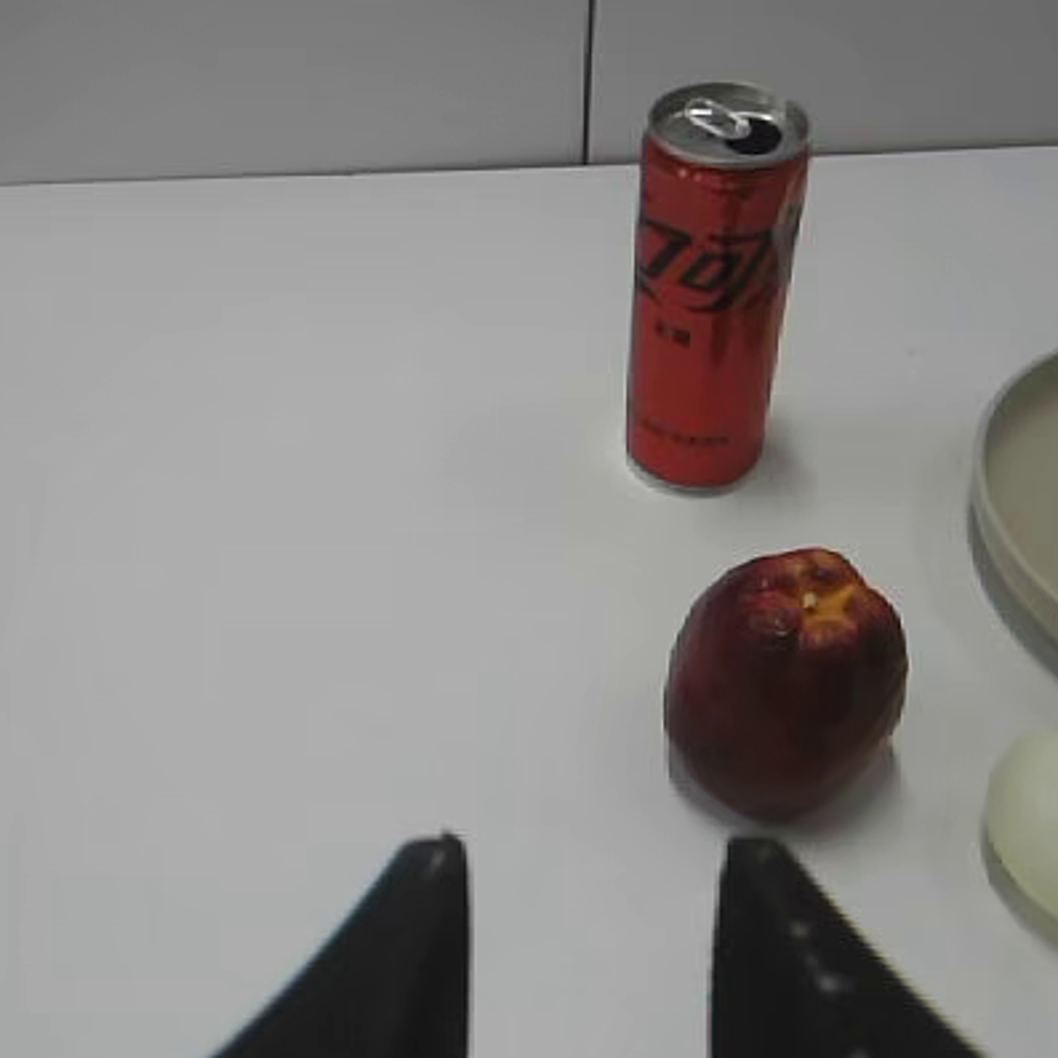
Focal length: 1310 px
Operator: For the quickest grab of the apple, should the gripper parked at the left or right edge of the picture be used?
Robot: Right
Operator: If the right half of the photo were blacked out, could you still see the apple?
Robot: No
